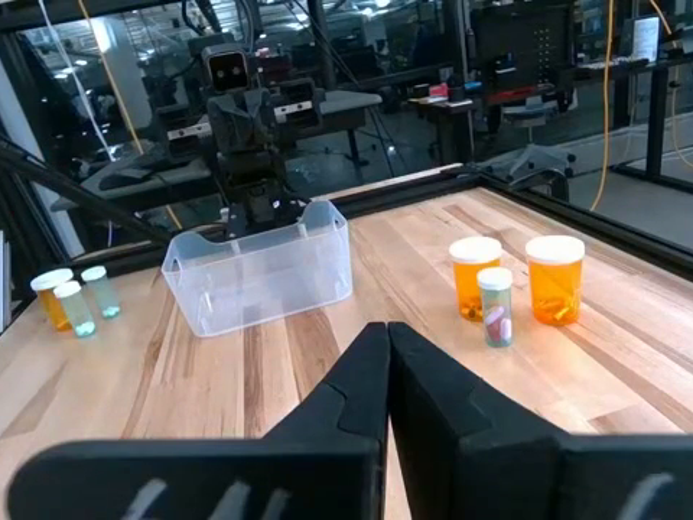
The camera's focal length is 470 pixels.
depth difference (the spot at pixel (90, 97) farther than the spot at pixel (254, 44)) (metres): 2.607
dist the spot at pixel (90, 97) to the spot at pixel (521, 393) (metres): 3.608
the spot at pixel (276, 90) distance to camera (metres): 0.539
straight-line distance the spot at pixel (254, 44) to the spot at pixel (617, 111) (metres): 3.865
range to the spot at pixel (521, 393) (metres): 0.327
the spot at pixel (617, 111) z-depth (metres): 3.596
